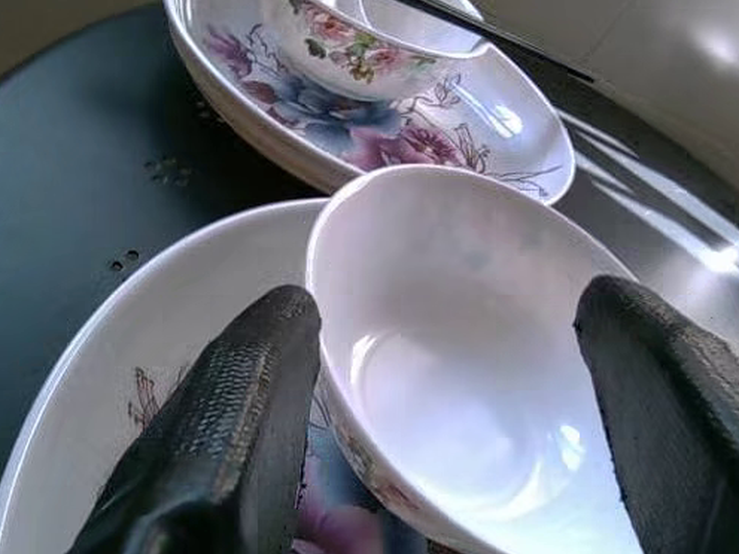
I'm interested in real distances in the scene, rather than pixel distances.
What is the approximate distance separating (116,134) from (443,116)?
0.17m

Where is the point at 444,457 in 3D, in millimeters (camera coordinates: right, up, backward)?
(23, -55, -185)

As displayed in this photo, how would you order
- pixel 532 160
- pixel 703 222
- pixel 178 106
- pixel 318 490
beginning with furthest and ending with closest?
pixel 703 222, pixel 532 160, pixel 178 106, pixel 318 490

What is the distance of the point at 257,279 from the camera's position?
0.18 meters

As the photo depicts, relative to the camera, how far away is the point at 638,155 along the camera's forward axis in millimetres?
499

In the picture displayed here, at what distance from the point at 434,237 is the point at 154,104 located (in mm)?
135

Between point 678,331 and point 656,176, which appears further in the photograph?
point 656,176

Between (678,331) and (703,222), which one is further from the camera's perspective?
(703,222)

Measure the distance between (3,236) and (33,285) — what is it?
0.02 metres

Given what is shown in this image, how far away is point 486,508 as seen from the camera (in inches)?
6.92

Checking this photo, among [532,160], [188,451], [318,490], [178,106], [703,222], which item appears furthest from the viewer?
[703,222]

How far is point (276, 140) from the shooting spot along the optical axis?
23.2cm

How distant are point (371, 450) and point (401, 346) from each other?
0.09 m

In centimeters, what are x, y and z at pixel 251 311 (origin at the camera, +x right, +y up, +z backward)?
(-1.7, -0.5, -9.0)

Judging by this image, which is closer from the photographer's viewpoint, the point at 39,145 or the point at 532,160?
the point at 39,145

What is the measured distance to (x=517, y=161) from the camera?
32.5 cm

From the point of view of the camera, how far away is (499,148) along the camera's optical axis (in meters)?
0.33

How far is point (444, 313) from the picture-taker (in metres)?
0.21

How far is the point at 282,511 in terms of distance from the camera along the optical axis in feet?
0.24

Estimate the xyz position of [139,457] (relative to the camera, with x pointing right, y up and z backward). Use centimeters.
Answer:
(-2.3, -1.8, -6.2)

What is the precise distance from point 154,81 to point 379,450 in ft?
0.68

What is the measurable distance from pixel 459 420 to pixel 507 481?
24 millimetres

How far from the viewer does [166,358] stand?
157mm
